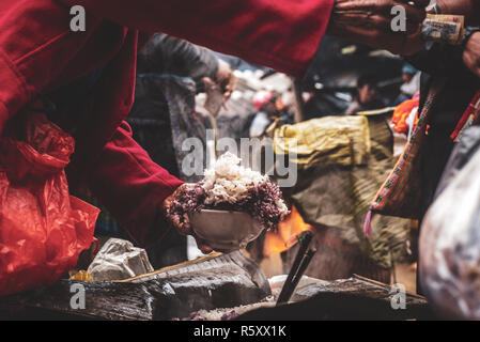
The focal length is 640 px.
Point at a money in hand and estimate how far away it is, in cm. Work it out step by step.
Location: (444, 29)
Edge pixels: (422, 28), (464, 29)
Span in pixels = √((464 - 422)² + (29 - 28)²) = 42 px
Physical span ≈ 5.9 cm
Depth = focal length × physical span / span in pixels = 640 × 5.9 / 42 = 89.9 cm
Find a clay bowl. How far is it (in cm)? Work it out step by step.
Location: (225, 229)
Edge pixels: (190, 223), (260, 233)
Span in pixels = √((260 - 190)² + (233 - 223)²) = 71 px
Physical span ≈ 11.9 cm
Depth = focal length × physical span / span in pixels = 640 × 11.9 / 71 = 107.3 cm
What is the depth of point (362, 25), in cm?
88.5
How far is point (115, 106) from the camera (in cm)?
116.5
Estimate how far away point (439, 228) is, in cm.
69.3
